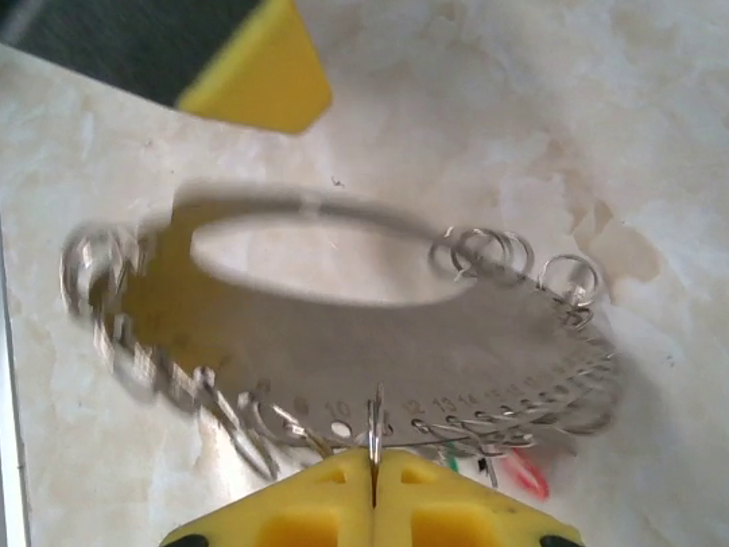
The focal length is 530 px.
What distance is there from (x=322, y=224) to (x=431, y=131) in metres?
0.069

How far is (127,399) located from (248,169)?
0.122m

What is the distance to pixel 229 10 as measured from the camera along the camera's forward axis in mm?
106

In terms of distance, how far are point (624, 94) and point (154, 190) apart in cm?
23.3

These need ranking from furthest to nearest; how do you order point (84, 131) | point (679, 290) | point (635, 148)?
1. point (84, 131)
2. point (635, 148)
3. point (679, 290)

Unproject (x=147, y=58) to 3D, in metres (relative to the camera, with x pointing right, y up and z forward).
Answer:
(-0.044, 0.044, 0.108)

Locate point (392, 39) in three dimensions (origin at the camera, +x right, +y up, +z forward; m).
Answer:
(0.015, 0.121, 0.274)

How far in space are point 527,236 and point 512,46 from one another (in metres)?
0.101

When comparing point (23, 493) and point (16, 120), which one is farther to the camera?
point (16, 120)

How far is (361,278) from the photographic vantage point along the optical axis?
23.7 cm

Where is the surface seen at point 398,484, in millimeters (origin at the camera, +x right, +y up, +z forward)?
(5, -31, 77)

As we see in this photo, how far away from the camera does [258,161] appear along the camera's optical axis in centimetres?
26.6

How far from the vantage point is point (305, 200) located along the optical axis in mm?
254

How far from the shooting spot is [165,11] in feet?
0.341

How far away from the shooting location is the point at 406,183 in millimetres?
248

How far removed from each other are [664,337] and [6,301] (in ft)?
1.005

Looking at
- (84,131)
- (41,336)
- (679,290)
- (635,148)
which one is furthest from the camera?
(84,131)

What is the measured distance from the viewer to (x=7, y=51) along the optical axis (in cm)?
32.0

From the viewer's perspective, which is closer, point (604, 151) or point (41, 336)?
point (604, 151)

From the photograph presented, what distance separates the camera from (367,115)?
0.263 meters

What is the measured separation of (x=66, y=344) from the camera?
0.830ft

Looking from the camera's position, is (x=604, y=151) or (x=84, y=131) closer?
(x=604, y=151)

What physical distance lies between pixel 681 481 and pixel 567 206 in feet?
0.382
